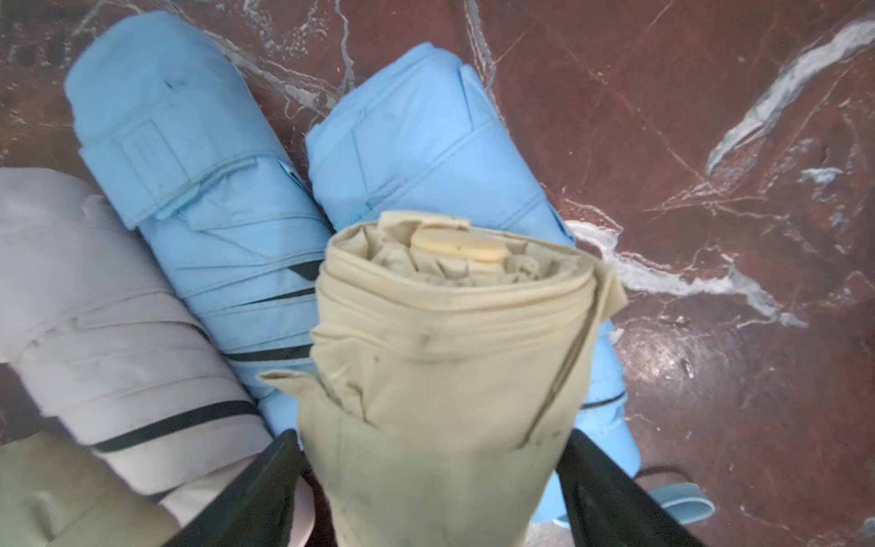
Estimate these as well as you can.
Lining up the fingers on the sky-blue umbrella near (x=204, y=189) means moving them 0.079 meters to the left and 0.064 meters up.
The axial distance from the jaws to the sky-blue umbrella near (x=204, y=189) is 0.043 meters.
